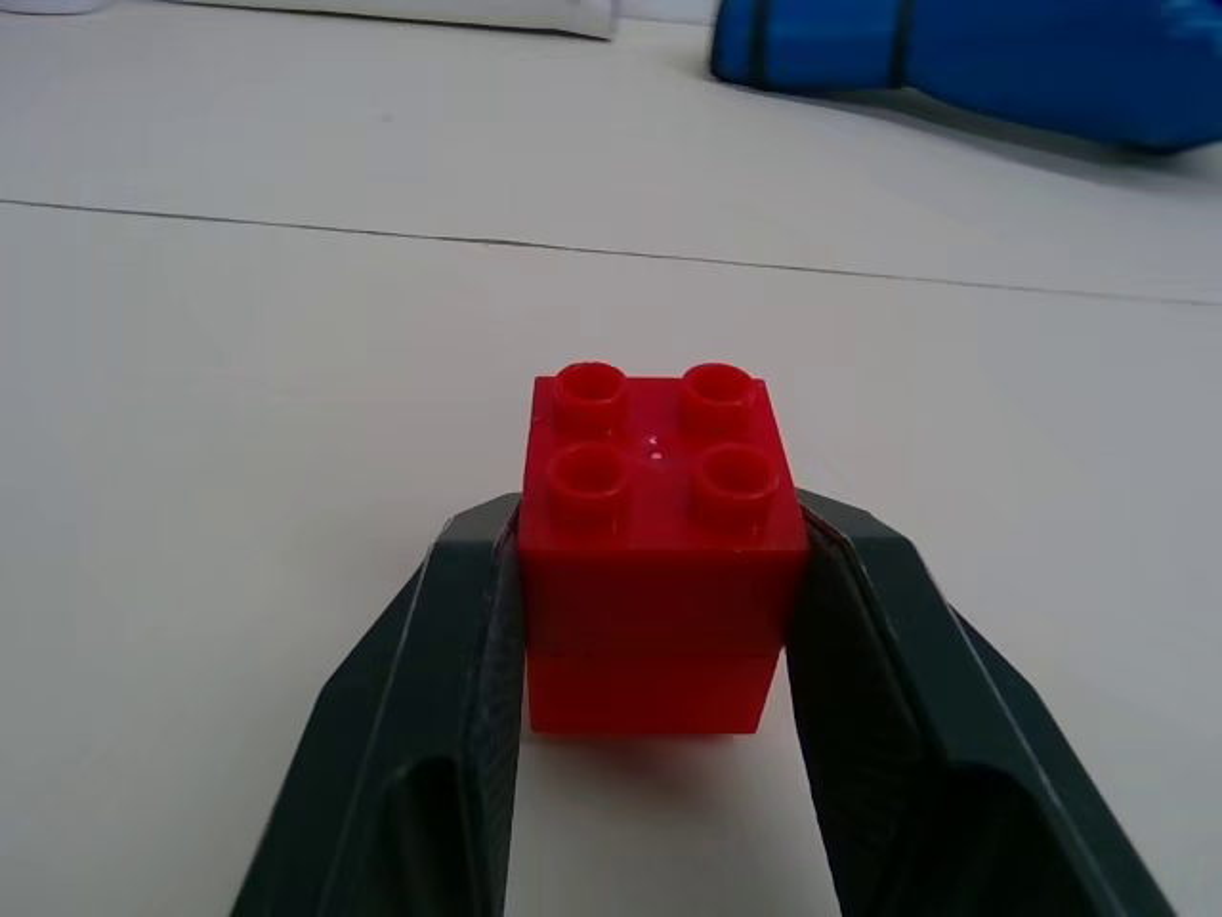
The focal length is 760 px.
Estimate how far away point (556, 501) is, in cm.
7.7
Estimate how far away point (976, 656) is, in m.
0.061
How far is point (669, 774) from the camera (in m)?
0.098
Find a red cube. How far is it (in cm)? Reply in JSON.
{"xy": [657, 554], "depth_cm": 7.6}
